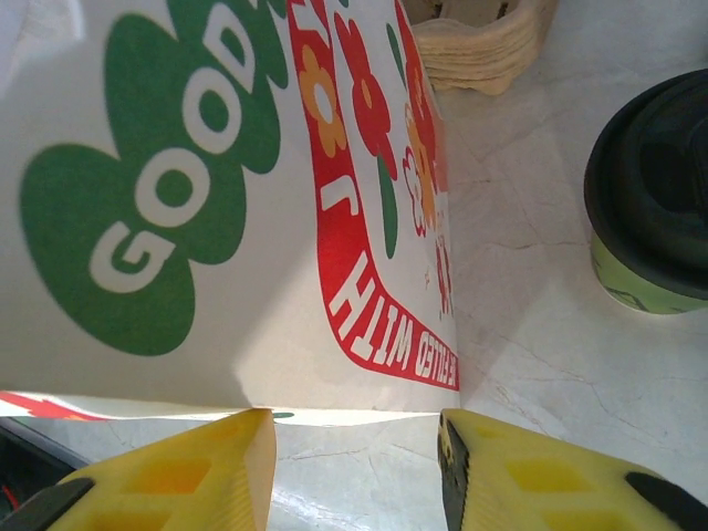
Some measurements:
**In which direction and by how much should the end effector translate sideways to align with the takeout coffee at pixel (653,199)?**
right by 103 millimeters

